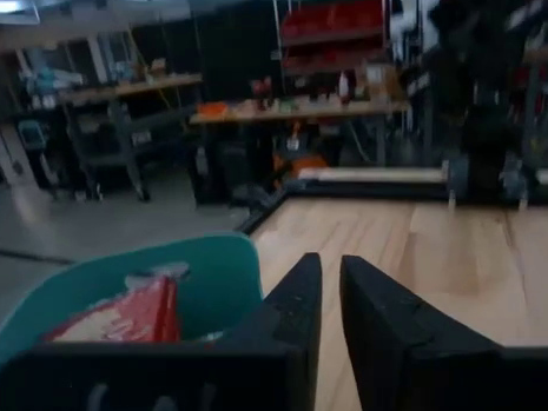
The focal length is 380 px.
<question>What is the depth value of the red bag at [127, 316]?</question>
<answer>10.8 in</answer>
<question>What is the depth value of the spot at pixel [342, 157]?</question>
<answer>127.6 in</answer>
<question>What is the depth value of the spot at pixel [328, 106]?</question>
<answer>120.2 in</answer>
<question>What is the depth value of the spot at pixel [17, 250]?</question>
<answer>120.2 in</answer>
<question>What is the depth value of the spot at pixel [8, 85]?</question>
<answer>187.5 in</answer>
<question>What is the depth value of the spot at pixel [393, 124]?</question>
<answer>118.6 in</answer>
